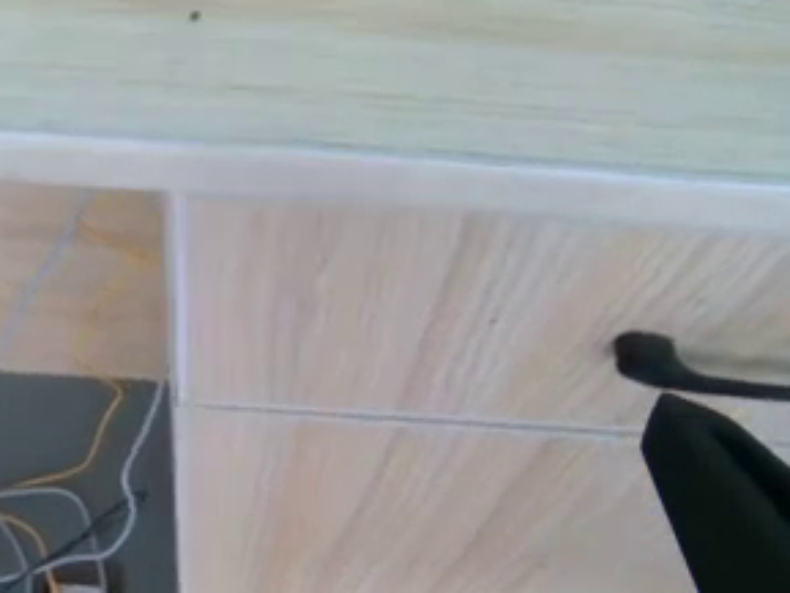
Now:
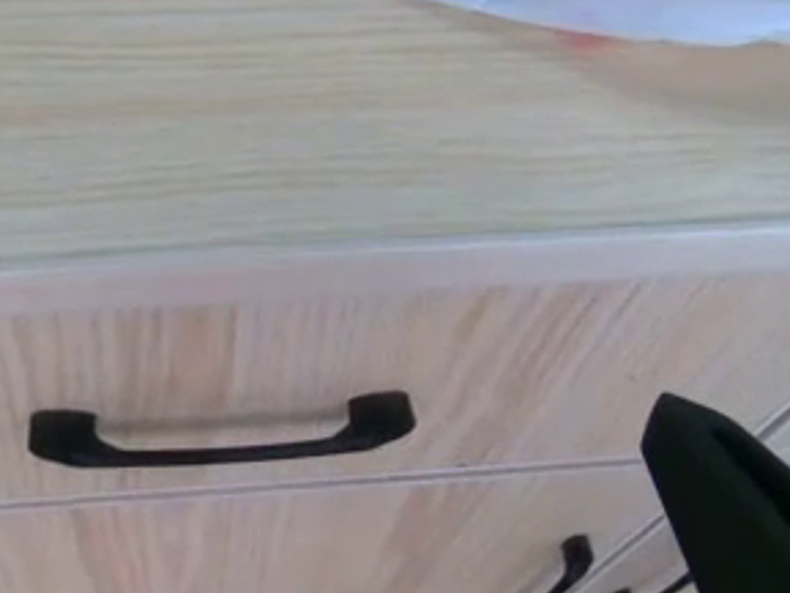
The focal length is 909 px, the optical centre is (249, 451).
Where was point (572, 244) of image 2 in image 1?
out of view
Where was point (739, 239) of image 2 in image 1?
out of view
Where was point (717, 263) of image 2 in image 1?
out of view
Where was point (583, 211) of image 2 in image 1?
out of view
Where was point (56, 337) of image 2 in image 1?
[727, 256]
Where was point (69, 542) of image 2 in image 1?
[510, 473]
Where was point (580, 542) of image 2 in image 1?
out of view
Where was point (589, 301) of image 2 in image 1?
out of view
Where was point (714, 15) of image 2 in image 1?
out of view
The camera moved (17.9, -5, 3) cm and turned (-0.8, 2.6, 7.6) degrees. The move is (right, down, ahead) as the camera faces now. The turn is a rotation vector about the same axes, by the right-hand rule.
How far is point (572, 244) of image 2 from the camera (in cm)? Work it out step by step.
In image 1: out of view, so can't triangulate
Depth by eye: about 24.3 cm
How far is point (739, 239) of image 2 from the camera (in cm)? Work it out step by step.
In image 1: out of view, so can't triangulate
Depth by eye: about 24.9 cm
